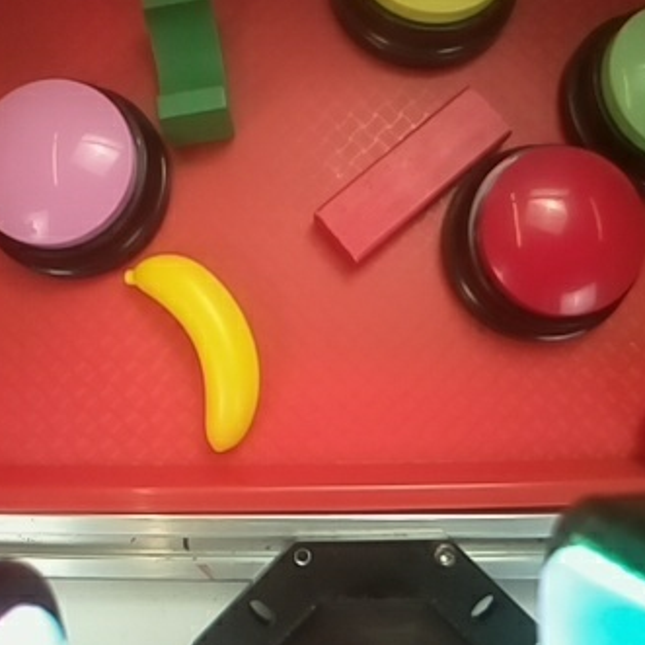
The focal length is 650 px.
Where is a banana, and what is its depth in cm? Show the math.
Position in the image: (176, 281)
Edge pixels: (163, 256), (250, 426)
Span in the image = √((250 - 163)² + (426 - 256)²) = 191 px
Real span ≈ 8.1 cm
Distance from the camera = focal length × real span / span in the image = 650 × 8.1 / 191 = 27.6 cm
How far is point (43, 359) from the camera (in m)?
0.282
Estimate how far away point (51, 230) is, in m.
0.255
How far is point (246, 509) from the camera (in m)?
0.272
